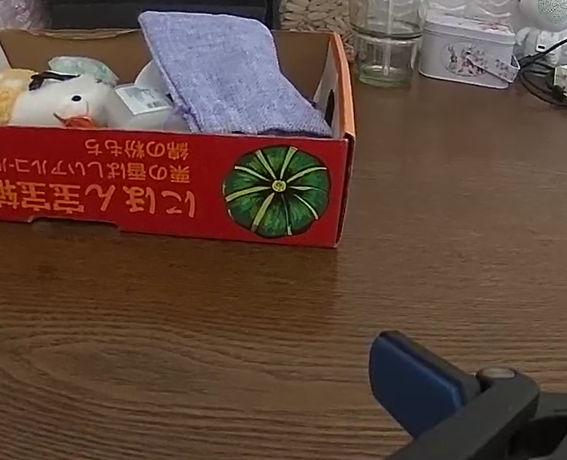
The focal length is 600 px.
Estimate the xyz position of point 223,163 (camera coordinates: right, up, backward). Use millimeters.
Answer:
(-32, 36, -324)

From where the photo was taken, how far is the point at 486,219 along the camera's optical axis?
393 millimetres

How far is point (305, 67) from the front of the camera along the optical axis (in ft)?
1.715

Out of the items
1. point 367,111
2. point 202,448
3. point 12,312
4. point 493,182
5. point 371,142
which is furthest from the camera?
point 367,111

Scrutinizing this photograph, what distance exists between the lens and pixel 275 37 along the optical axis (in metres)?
0.508

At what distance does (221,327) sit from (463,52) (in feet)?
1.530

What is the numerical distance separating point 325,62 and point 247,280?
0.872ft

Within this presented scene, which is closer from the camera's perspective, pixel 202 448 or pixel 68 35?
pixel 202 448

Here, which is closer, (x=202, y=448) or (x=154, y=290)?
(x=202, y=448)

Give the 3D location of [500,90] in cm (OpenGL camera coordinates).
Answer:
(24.7, 15.1, -62.4)

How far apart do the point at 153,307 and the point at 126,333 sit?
0.023 metres

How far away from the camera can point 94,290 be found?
0.310m

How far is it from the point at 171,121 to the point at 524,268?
0.765ft

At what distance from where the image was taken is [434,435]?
75mm

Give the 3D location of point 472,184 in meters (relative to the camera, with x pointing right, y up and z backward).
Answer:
(0.145, 0.033, -0.436)

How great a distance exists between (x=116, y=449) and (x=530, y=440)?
0.185 meters

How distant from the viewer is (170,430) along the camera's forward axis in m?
0.238

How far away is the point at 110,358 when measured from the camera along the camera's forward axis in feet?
0.882

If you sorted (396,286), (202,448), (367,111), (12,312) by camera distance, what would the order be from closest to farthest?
(202,448) < (12,312) < (396,286) < (367,111)

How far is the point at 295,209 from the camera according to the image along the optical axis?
13.39 inches

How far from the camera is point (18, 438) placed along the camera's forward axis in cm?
22.4

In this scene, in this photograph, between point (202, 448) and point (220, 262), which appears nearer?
point (202, 448)

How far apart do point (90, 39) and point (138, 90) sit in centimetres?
17.8
